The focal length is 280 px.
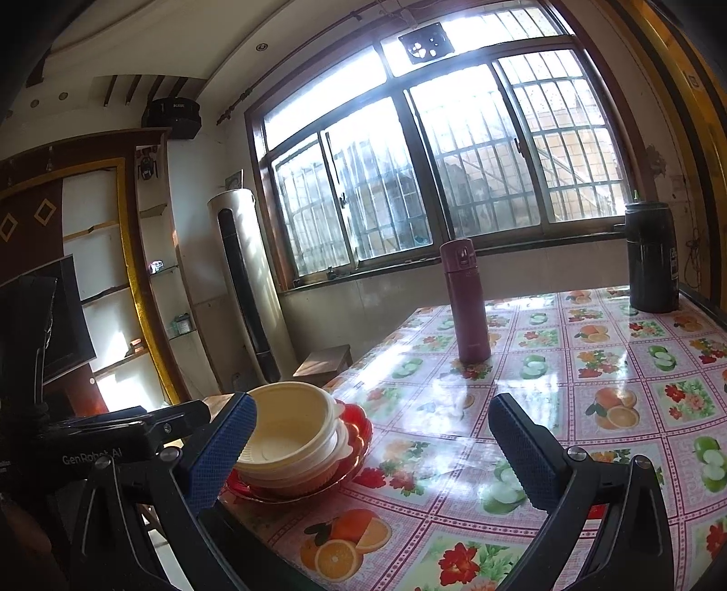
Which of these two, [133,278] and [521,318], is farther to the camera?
[133,278]

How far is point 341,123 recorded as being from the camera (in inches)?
66.32

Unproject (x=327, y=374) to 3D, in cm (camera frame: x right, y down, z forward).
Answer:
(-22.3, 31.5, 140.6)

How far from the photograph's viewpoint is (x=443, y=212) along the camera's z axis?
5.071 feet

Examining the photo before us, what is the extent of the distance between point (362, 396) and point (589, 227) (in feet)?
4.768

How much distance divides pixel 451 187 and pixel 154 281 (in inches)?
83.10

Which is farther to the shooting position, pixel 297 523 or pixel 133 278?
pixel 133 278

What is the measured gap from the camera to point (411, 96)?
1.401m

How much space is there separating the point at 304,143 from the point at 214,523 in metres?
2.304

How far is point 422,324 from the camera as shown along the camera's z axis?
785 millimetres

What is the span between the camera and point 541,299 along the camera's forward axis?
2.297 ft

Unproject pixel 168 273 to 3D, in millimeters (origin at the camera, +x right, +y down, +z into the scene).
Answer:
(-1475, -290, 1642)

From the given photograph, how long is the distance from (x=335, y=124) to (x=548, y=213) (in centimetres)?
155.7

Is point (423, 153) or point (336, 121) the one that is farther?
point (336, 121)

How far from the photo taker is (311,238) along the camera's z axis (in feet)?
7.128

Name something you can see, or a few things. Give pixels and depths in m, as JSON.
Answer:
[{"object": "bowls", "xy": [291, 428], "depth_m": 0.326}]

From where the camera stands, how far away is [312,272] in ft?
7.401

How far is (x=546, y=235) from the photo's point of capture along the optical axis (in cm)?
125.4
